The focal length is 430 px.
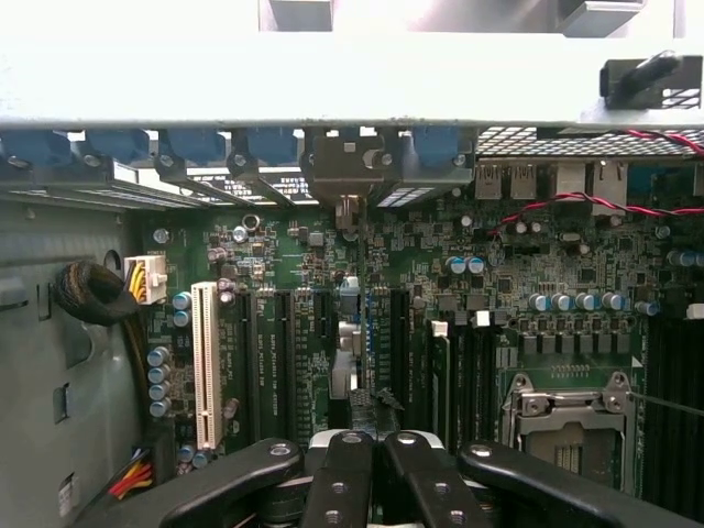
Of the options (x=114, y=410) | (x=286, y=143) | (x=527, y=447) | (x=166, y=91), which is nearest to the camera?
(x=166, y=91)

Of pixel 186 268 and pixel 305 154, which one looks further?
pixel 186 268

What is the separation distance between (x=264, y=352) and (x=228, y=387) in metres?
0.03

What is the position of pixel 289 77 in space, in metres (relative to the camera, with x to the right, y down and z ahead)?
(-0.011, -0.035, 0.078)

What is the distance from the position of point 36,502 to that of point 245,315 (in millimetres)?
112

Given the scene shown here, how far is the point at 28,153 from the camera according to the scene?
0.358 ft

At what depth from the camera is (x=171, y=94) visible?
0.08 meters

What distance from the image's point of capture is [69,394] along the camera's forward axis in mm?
179

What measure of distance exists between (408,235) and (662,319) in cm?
14.8

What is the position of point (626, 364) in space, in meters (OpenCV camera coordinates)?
(0.154, 0.053, 0.239)

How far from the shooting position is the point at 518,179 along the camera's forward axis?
21.6cm

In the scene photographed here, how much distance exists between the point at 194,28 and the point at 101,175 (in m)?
0.16

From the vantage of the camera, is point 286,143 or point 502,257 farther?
point 502,257

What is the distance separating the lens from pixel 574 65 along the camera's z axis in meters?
0.08

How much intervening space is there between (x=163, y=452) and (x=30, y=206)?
135 millimetres

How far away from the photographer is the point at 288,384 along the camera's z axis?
235 millimetres

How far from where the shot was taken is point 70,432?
7.05 inches

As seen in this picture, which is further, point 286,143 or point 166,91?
point 286,143

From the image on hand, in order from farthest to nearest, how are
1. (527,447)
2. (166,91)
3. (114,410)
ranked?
(527,447), (114,410), (166,91)

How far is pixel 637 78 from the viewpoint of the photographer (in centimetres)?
7.8

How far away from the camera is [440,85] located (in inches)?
3.11

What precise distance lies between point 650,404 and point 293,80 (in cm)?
26.6

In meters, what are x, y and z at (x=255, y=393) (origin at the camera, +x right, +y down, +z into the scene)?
(-0.052, 0.067, 0.234)
